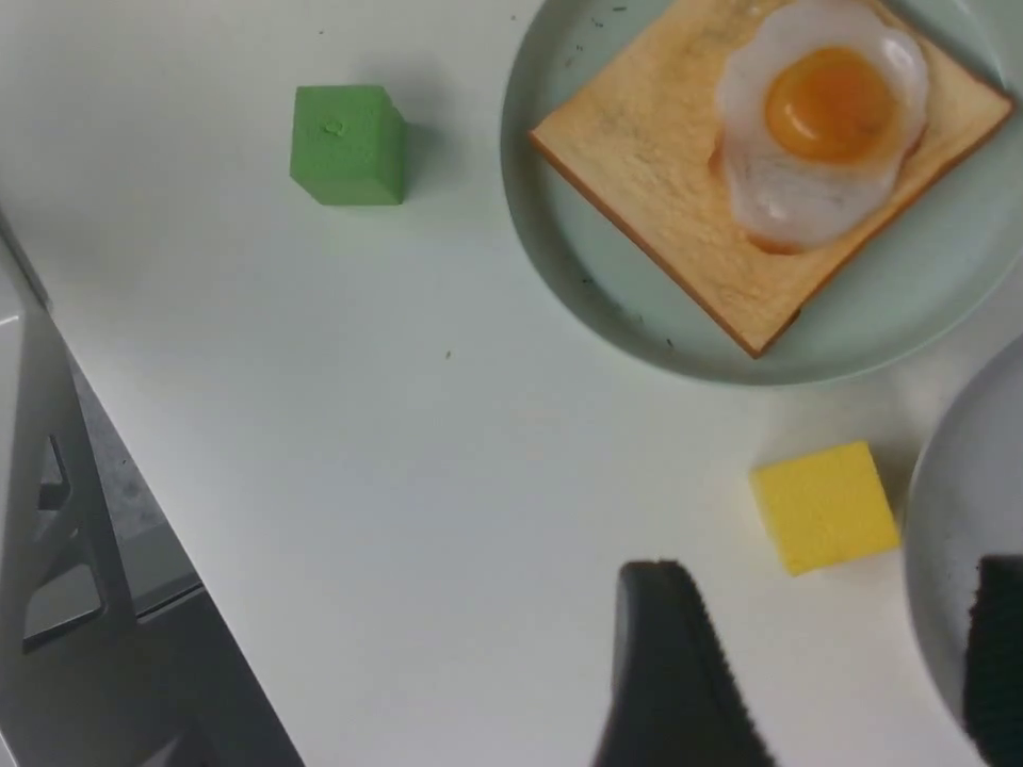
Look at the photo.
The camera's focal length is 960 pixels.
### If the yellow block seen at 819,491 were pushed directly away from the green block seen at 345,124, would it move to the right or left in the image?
Right

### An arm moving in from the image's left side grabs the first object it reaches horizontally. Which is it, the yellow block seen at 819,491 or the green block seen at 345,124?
The green block

